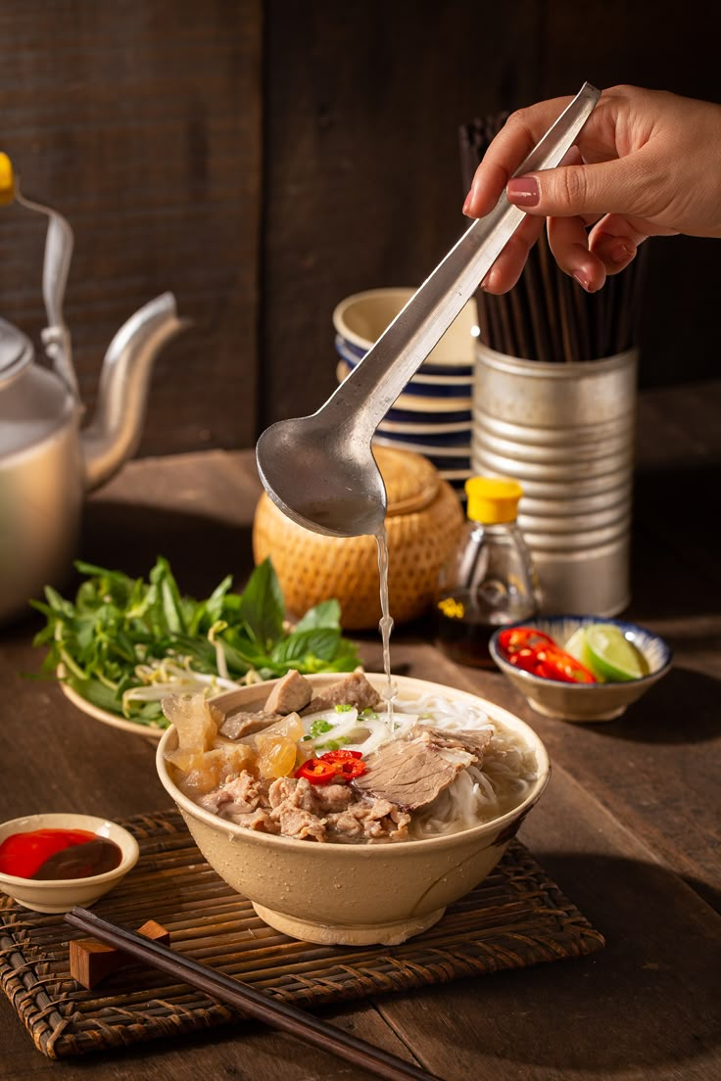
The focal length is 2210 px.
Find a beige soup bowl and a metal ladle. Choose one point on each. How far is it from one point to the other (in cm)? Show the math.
Beige soup bowl: at (354, 871), depth ~ 98.1 cm
Metal ladle: at (357, 406), depth ~ 103.0 cm
Gap across the image ~ 21.0 cm
Depth gap = 103.0 - 98.1 = 4.9 cm
Distance = sqrt(gap across the image**2 + depth gap**2) = sqrt(21.0**2 + 4.9**2) = 21.6 cm
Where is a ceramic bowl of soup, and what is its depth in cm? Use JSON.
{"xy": [380, 829], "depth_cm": 99.3}
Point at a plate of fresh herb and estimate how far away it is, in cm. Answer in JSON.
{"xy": [176, 640], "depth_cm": 130.3}
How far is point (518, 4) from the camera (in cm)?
174.5
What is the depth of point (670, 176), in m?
1.06
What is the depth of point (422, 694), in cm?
111.1
